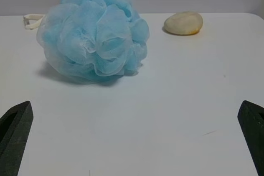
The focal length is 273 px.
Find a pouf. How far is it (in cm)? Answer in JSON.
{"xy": [94, 32], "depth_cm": 31.5}
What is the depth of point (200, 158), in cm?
26.1
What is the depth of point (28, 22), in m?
0.551
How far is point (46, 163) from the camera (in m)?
0.258
